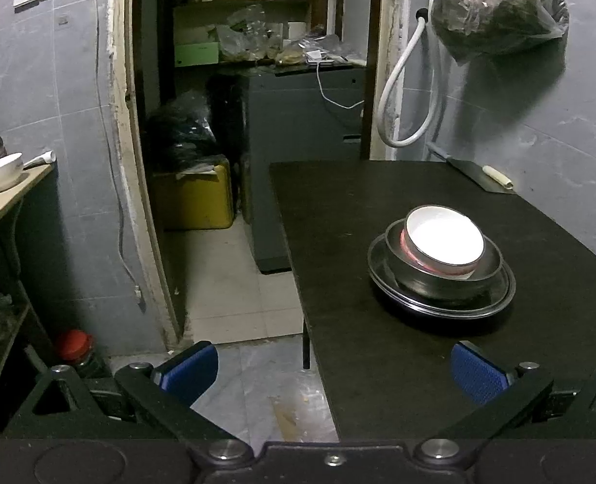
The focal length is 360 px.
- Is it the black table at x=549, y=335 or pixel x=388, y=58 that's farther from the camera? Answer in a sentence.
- Between the black table at x=549, y=335 and pixel x=388, y=58, the one lying at greater depth is pixel x=388, y=58.
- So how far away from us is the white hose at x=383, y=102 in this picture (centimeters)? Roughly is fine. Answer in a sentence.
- In this image, the depth of the white hose at x=383, y=102 is roughly 81 cm.
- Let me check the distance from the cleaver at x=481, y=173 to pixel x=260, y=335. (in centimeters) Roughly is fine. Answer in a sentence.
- The estimated distance from pixel x=260, y=335 to the cleaver at x=481, y=173 is 96 cm.
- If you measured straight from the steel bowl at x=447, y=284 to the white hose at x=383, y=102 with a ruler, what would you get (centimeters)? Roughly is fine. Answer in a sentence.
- The steel bowl at x=447, y=284 and the white hose at x=383, y=102 are 63 cm apart.
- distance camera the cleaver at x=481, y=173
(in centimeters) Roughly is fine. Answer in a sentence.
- The depth at the cleaver at x=481, y=173 is 72 cm.
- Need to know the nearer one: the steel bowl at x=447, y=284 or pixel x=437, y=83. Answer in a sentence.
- The nearer to the camera, of the steel bowl at x=447, y=284 and pixel x=437, y=83, is the steel bowl at x=447, y=284.
